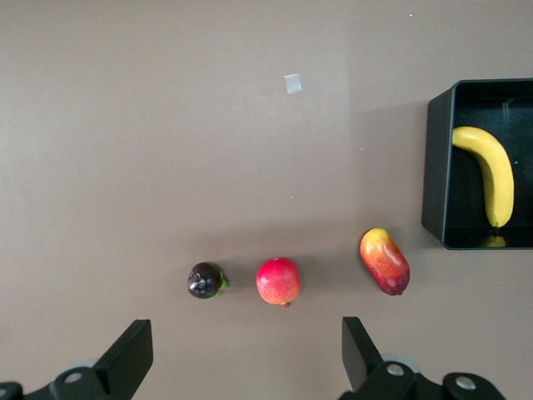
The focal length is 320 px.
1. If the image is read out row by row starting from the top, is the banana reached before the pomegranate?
yes
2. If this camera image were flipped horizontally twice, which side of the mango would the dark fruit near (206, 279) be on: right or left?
left
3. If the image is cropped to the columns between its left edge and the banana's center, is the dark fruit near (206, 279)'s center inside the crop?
yes
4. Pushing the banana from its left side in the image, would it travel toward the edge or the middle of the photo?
the edge
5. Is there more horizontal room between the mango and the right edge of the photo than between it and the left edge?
no
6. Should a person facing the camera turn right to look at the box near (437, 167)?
no
